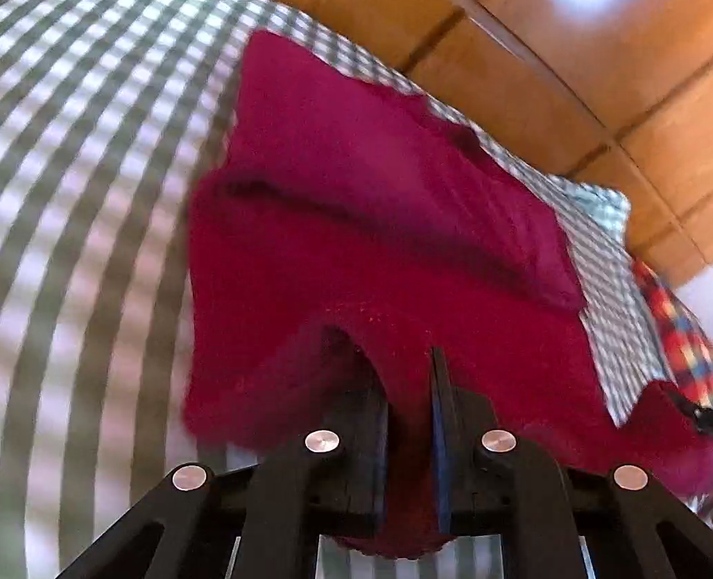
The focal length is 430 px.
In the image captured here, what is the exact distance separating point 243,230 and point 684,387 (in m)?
0.77

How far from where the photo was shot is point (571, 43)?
502mm

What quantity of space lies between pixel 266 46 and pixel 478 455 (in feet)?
1.09

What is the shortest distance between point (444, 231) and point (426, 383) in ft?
0.80

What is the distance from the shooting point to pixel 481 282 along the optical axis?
0.35 metres

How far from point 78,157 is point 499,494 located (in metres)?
0.24

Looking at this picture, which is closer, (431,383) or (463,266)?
(431,383)

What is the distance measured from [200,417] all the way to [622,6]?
0.70 m

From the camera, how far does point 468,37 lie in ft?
1.66

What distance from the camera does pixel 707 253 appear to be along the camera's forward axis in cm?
98.3

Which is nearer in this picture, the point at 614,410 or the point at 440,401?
the point at 440,401

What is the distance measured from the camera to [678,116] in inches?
23.48

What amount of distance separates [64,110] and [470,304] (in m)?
0.32

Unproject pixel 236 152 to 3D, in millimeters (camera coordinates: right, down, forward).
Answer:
(-73, -81, 241)

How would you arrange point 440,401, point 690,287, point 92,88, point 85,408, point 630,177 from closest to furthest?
point 440,401 < point 85,408 < point 92,88 < point 630,177 < point 690,287

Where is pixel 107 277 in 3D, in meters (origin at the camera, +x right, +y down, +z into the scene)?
(-0.116, -0.004, 0.175)

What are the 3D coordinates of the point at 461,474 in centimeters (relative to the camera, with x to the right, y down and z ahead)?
(1.8, 3.4, 7.2)

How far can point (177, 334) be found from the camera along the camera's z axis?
0.18 meters

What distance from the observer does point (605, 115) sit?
61.2cm

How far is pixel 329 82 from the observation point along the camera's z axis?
31.7cm

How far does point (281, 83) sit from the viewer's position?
28.6 cm

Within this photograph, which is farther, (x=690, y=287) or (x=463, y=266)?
(x=690, y=287)

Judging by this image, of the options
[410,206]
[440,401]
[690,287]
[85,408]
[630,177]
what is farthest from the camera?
[690,287]
